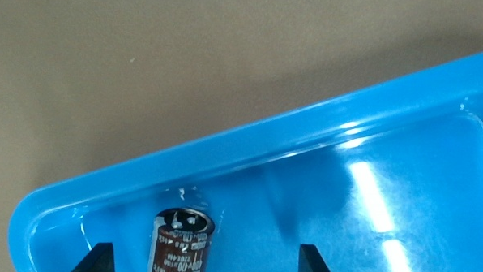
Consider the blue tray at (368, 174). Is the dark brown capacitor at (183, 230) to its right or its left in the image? left
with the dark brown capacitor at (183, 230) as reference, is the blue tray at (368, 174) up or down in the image up
